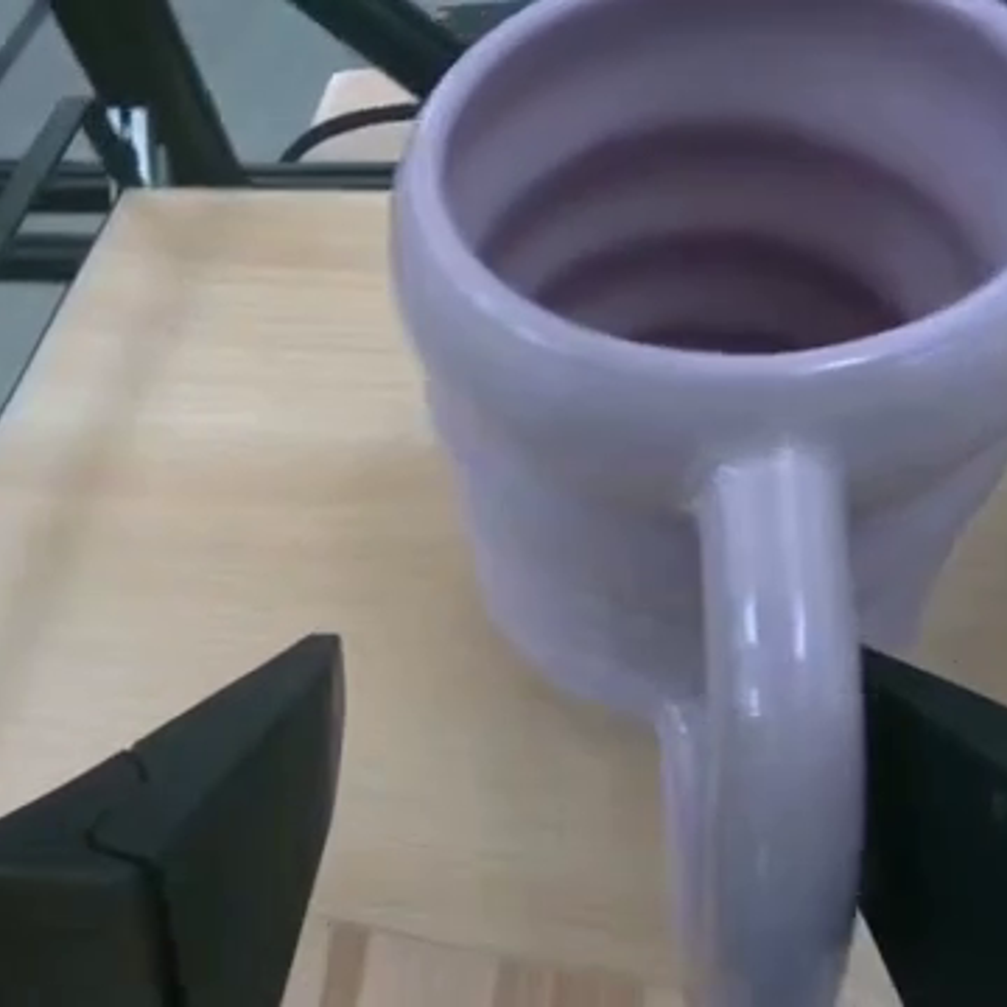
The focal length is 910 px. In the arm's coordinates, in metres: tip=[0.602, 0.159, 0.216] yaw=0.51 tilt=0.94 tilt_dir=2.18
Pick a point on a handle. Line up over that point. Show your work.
Handle: pixel (765, 756)
Going straight down, the gripper lands at: (586, 817)
Error right in the image ≈ 0.017 m
Error up in the image ≈ -0.020 m, ignoring height (the point only appears above the landing spot because of the viewpoint)
Image right, in the arm's axes = (cos(yaw), sin(yaw)) = (cos(0.51), sin(0.51)) = (0.873, 0.488)
Image up, in the arm's axes = (-sin(yaw), cos(yaw)) = (-0.488, 0.873)
Move = error right · image right + error up · image up = 0.017 · (0.873, 0.488) + (-0.020) · (-0.488, 0.873) = (0.025, -0.009) m
New position = tip + move = (0.602, 0.159) + (0.025, -0.009) = (0.627, 0.150) m
Distance to move = √(0.025² + (-0.009)²) = 0.027 m
Lined up before the move (within 0.02 m)? 0.027 ≥ 0.02, so no
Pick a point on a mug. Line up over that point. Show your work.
Mug: pixel (759, 205)
Going straight down, the gripper lands at: (586, 817)
Error right in the image ≈ 0.034 m
Error up in the image ≈ 0.076 m
Image right, in the arm's axes = (cos(yaw), sin(yaw)) = (cos(0.51), sin(0.51)) = (0.873, 0.488)
Image up, in the arm's axes = (-sin(yaw), cos(yaw)) = (-0.488, 0.873)
Move = error right · image right + error up · image up = 0.034 · (0.873, 0.488) + 0.076 · (-0.488, 0.873) = (-0.007, 0.083) m
New position = tip + move = (0.602, 0.159) + (-0.007, 0.083) = (0.595, 0.242) m
Distance to move = √((-0.007)² + 0.083²) = 0.083 m
Lined up before the move (within 0.02 m)? 0.083 ≥ 0.02, so no
